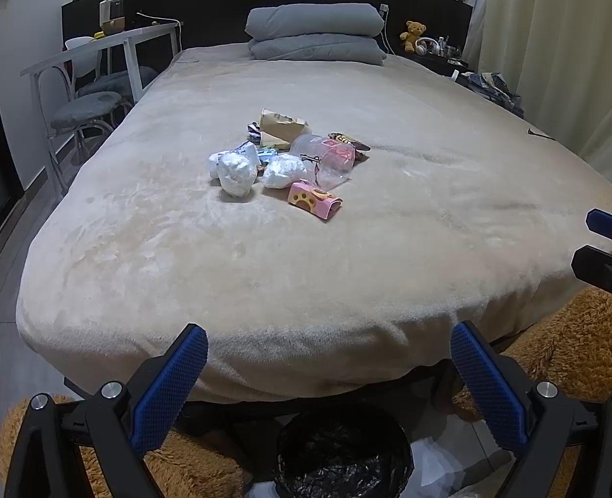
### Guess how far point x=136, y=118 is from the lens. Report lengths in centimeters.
I'd estimate 64.4 cm.

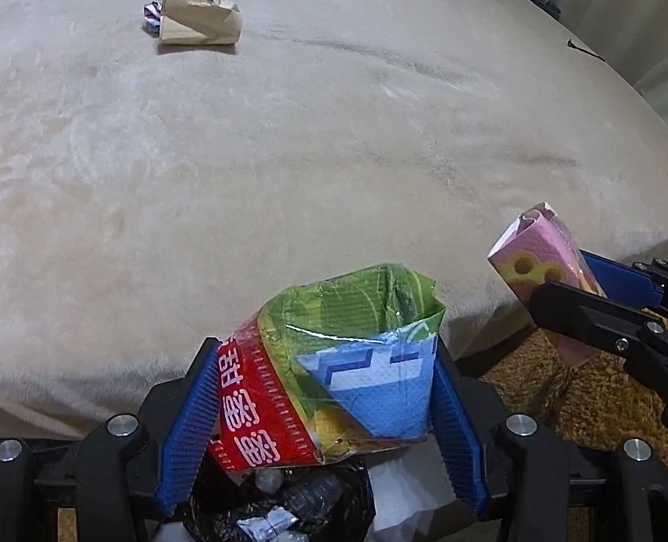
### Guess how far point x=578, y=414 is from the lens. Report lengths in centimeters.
I'd estimate 31.9 cm.

